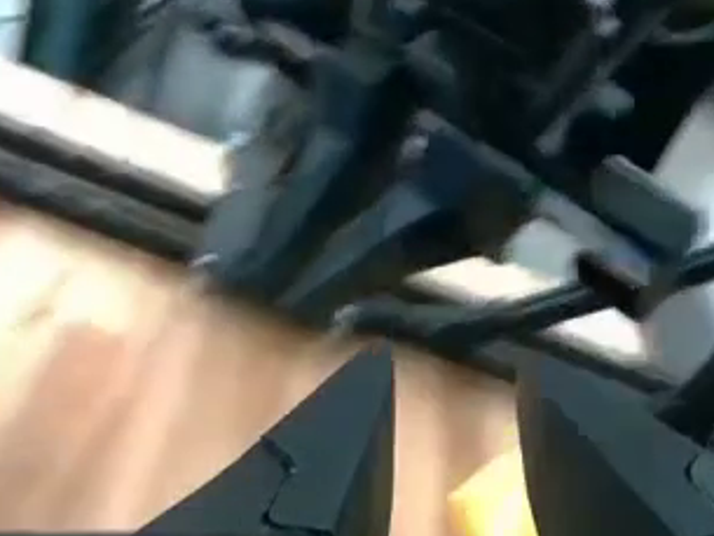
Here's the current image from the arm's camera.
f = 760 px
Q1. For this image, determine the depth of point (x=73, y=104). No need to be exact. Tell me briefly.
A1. Roughly 26 in from the viewpoint.

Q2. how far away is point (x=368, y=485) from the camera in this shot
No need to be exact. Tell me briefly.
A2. Close to 3 in.

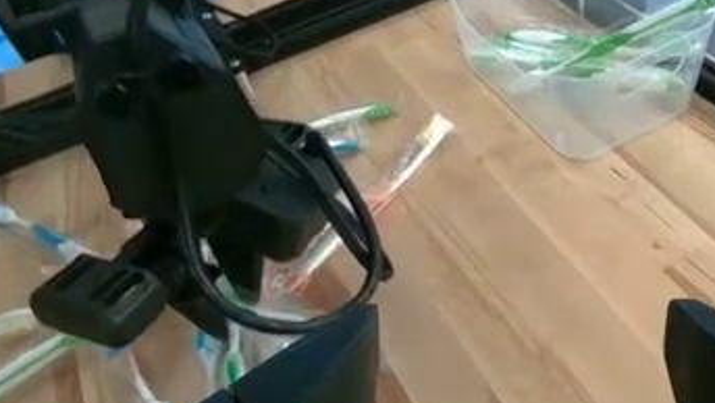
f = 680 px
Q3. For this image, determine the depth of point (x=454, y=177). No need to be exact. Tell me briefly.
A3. Roughly 20 in from the viewpoint.

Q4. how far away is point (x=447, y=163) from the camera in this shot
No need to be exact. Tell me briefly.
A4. Close to 21 in.

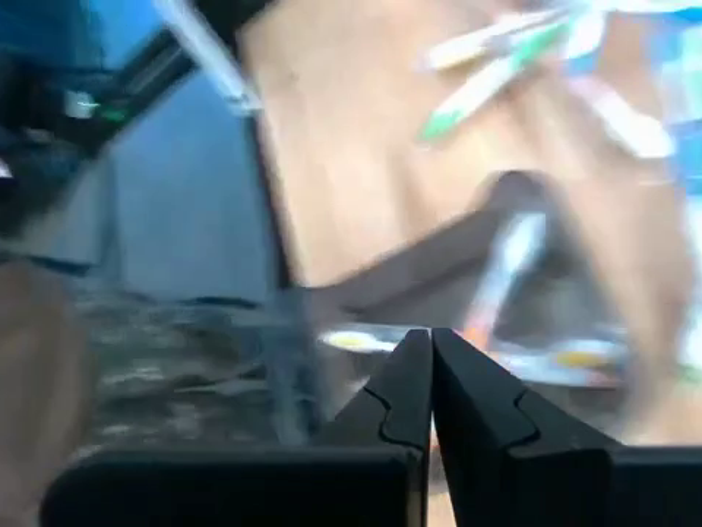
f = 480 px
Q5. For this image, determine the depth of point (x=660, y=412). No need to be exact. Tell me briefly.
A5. Roughly 10 in from the viewpoint.

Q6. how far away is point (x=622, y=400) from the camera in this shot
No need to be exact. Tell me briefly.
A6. Close to 10 in.

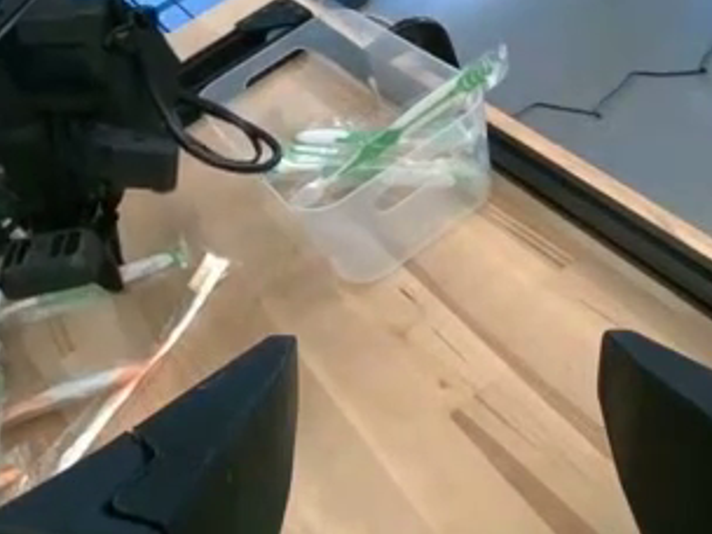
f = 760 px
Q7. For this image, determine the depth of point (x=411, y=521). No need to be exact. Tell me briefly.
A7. Roughly 15 in from the viewpoint.

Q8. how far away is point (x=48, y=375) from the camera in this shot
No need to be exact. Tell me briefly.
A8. Close to 21 in.

